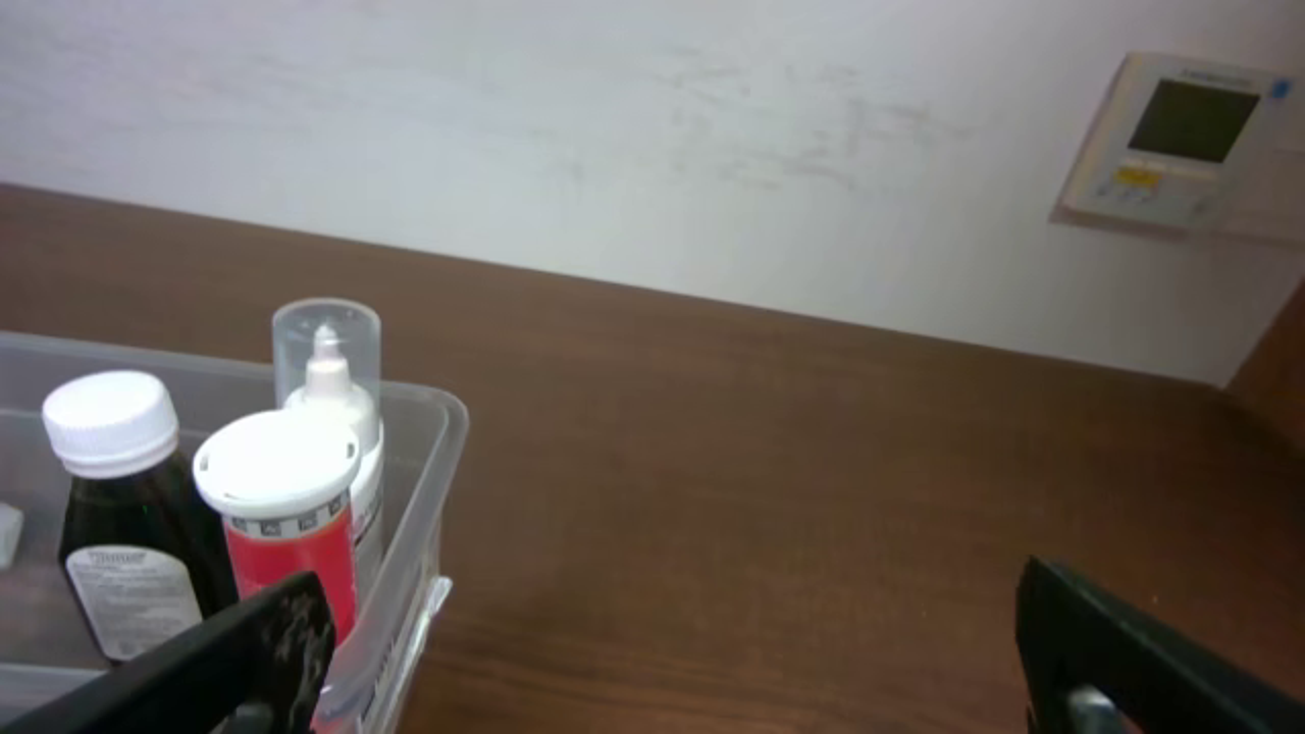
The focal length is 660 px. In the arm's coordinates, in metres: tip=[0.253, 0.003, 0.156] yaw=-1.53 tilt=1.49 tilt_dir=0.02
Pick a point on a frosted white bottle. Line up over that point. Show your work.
Frosted white bottle: pixel (333, 396)
Where the gripper would land: below the image
Gap right in the image ≈ -0.091 m
Gap up in the image ≈ 0.106 m
Image right, in the arm's axes = (cos(yaw), sin(yaw)) = (cos(-1.53), sin(-1.53)) = (0.041, -0.999)
Image up, in the arm's axes = (-sin(yaw), cos(yaw)) = (0.999, 0.041)
Move = gap right × image right + gap up × image up = -0.091 × (0.041, -0.999) + 0.106 × (0.999, 0.041) = (0.102, 0.095) m
Target = tip + move = (0.253, 0.003) + (0.102, 0.095) = (0.355, 0.098) m
Distance to move = √(0.102² + 0.095²) = 0.139 m
Lined up before moving (within 0.02 m)? 0.139 ≥ 0.02, so no
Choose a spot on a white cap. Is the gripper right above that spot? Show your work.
White cap: pixel (107, 414)
Where the gripper would land: below the image
Gap right in the image ≈ -0.150 m
Gap up in the image ≈ 0.092 m
Image right, in the arm's axes = (cos(yaw), sin(yaw)) = (cos(-1.53), sin(-1.53)) = (0.041, -0.999)
Image up, in the arm's axes = (-sin(yaw), cos(yaw)) = (0.999, 0.041)
Move = gap right × image right + gap up × image up = -0.150 × (0.041, -0.999) + 0.092 × (0.999, 0.041) = (0.086, 0.154) m
Target = tip + move = (0.253, 0.003) + (0.086, 0.154) = (0.339, 0.157) m
Distance to move = √(0.086² + 0.154²) = 0.176 m
Lined up (within 0.02 m)? 0.176 ≥ 0.02, so no
